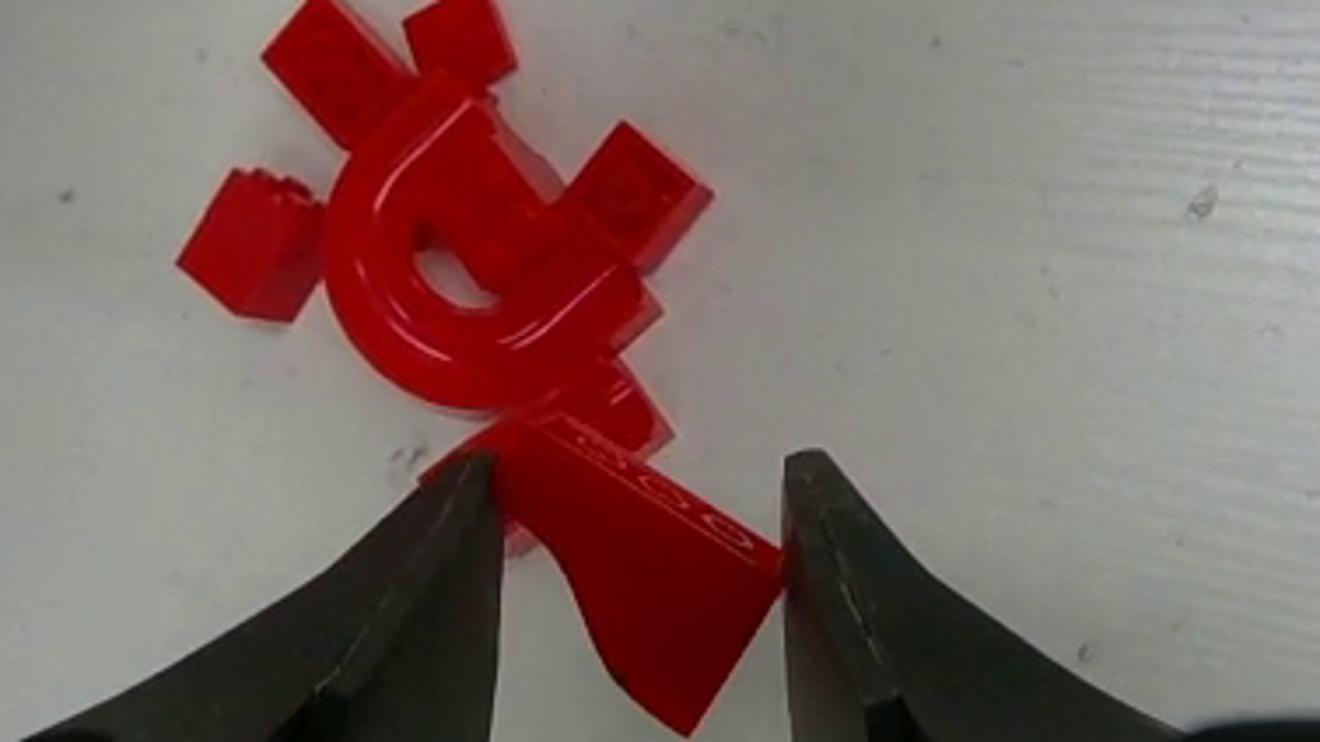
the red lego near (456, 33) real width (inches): 0.6
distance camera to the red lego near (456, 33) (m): 0.226
